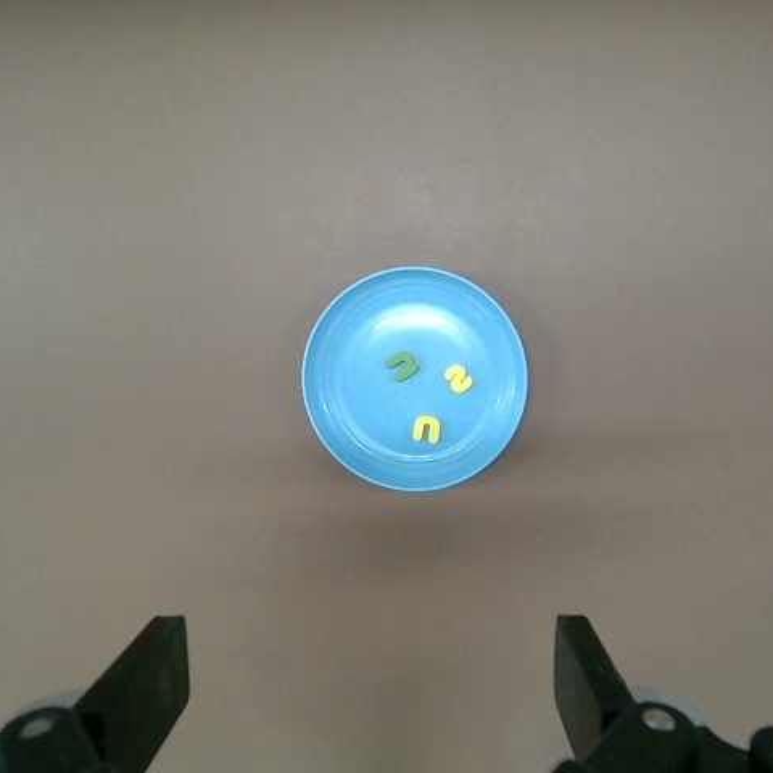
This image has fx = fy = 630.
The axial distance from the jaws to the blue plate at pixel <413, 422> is 40.4 centimeters.
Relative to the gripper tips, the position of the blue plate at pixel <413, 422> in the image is higher.
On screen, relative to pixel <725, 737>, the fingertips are higher.
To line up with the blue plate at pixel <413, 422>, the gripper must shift right.
